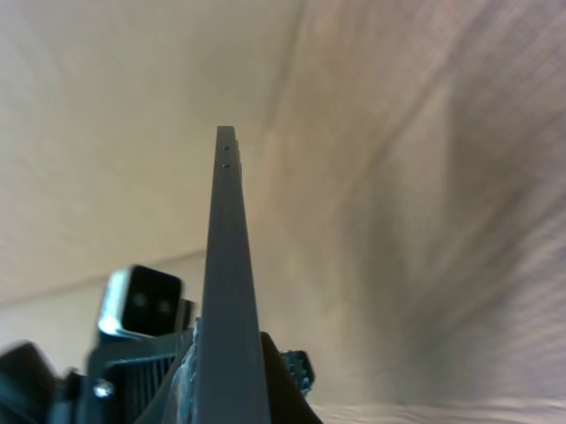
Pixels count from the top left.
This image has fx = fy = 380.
In this picture, how far from the camera is point (31, 35)? Use cm.
29.5 cm.

In this picture, how far from the camera is point (10, 307)? Use cm.
75.5 cm.

In this picture, how far from the camera is point (252, 332)? Use cm.
7.4 cm.

